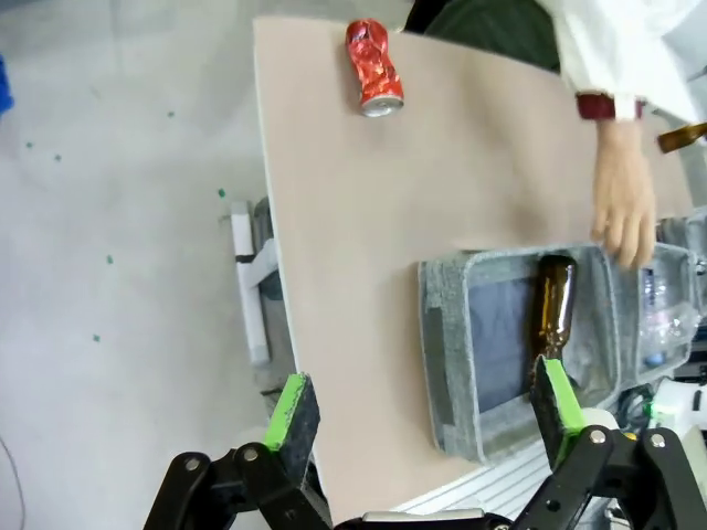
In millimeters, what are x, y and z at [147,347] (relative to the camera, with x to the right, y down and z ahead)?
(-606, 225, 1060)

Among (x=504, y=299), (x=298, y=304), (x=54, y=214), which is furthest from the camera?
(x=54, y=214)

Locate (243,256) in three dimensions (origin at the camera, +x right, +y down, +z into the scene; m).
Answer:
(-0.332, -0.043, 1.183)

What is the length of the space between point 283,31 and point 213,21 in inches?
44.43

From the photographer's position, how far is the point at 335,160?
437 mm

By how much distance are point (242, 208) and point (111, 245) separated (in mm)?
429

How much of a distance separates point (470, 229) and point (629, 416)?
77.2 centimetres

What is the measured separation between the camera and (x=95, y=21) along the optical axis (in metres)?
1.05

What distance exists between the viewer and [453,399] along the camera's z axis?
15.51 inches

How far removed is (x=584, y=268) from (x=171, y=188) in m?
1.12

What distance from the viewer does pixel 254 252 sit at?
1205 mm

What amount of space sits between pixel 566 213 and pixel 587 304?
0.17m

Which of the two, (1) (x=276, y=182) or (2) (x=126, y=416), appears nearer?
(1) (x=276, y=182)

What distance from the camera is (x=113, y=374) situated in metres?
1.01

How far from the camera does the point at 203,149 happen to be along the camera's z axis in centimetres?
119.3

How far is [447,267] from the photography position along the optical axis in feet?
1.30

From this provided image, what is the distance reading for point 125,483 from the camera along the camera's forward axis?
96.7 centimetres

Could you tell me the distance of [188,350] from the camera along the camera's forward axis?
1.11m

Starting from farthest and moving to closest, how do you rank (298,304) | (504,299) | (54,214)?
(54,214)
(504,299)
(298,304)

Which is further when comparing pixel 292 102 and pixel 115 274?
pixel 115 274

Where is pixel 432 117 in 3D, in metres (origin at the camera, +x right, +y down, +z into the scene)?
(0.106, -0.205, 0.503)

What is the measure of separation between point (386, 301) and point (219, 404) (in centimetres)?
89.3

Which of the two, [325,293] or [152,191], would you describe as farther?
[152,191]
